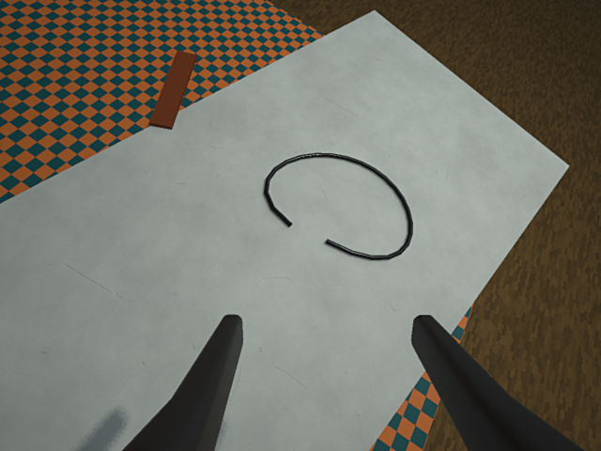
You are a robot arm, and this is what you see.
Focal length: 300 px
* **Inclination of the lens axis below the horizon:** 65 deg
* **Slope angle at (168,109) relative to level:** 0 deg
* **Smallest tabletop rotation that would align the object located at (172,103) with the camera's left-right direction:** 84 deg
